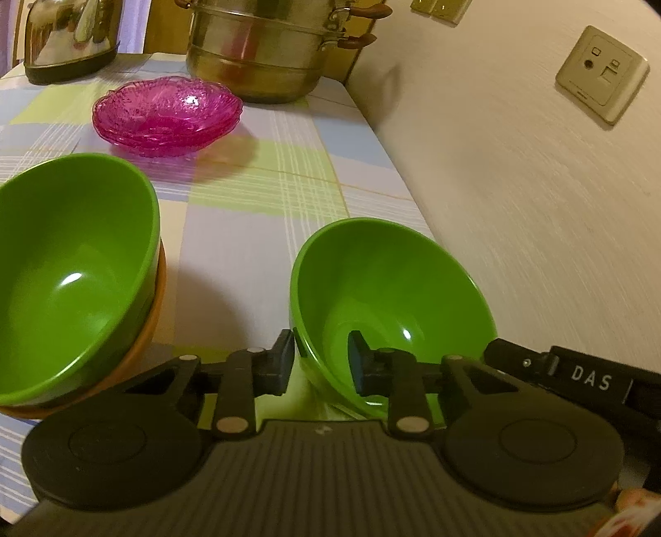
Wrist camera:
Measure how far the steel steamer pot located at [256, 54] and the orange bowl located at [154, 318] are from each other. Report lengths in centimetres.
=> Around 42.8 centimetres, point to point.
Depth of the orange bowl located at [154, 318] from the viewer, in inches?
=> Depth: 5.1 inches.
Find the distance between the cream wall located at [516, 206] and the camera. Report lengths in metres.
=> Approximately 0.278 metres.
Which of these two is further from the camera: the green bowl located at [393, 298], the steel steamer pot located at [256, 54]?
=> That's the steel steamer pot.
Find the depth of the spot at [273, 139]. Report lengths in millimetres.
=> Maybe 407 millimetres.
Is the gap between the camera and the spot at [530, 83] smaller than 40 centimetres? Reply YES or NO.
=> YES.
